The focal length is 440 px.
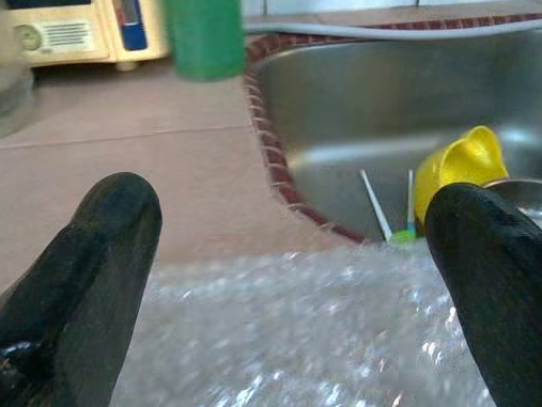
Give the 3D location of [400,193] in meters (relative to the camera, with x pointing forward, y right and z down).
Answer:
(0.466, 0.139, -0.010)

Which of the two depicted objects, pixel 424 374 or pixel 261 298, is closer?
pixel 424 374

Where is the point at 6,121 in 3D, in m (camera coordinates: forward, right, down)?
(0.288, -0.181, -0.056)

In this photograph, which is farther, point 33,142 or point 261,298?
point 33,142

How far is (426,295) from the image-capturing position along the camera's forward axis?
150mm

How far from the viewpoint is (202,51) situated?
0.333 m

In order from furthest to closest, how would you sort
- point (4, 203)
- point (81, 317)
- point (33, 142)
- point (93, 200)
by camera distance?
point (33, 142) → point (4, 203) → point (93, 200) → point (81, 317)

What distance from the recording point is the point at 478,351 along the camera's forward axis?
8.4 centimetres

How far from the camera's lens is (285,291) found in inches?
6.09

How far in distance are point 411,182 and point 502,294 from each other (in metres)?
0.423

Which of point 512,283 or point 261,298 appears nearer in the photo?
point 512,283

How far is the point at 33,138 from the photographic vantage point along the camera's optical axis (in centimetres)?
28.6

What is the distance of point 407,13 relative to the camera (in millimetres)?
497

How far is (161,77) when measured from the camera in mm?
357

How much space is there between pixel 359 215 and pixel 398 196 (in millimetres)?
53

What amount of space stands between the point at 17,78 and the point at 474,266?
1.043 feet

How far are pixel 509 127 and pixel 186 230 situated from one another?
0.476 metres

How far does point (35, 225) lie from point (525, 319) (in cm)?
21.7

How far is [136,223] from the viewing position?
8.5 cm

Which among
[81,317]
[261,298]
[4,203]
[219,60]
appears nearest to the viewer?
[81,317]

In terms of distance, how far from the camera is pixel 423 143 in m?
0.525

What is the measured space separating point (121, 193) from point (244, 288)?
0.077 m

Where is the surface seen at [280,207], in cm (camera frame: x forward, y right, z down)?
(22.3, 0.5, 0.2)
